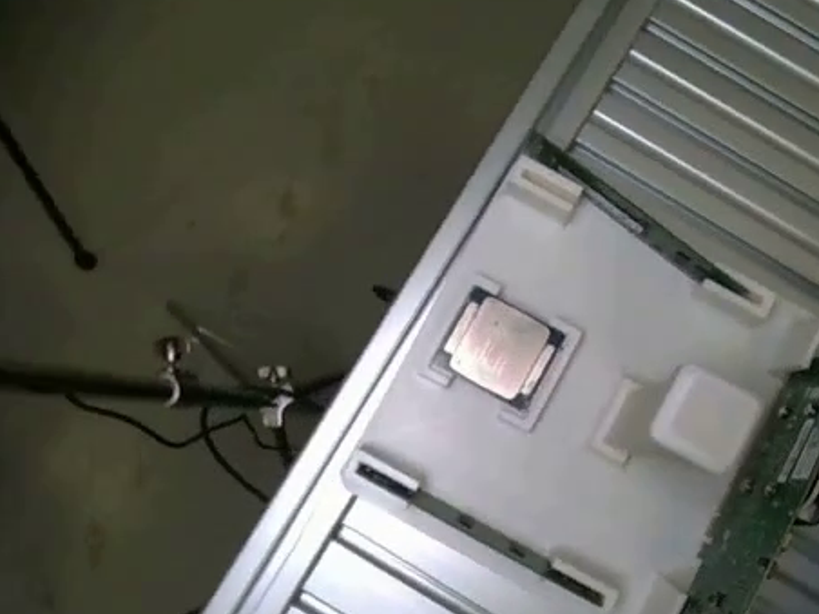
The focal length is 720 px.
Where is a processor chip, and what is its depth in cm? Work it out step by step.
Location: (506, 352)
Edges: (455, 323), (544, 373)
Size in pixels = √((544 - 455)² + (373 - 323)²) = 102 px
Real size ≈ 5.1 cm
Distance from the camera = focal length · real size / size in pixels = 720 · 5.1 / 102 = 36.0 cm
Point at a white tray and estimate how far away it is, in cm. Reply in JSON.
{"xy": [635, 305], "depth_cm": 37.1}
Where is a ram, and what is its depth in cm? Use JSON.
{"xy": [475, 529], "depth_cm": 34.6}
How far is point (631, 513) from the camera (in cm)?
36.3
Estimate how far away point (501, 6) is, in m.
1.292
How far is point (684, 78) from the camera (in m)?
0.389
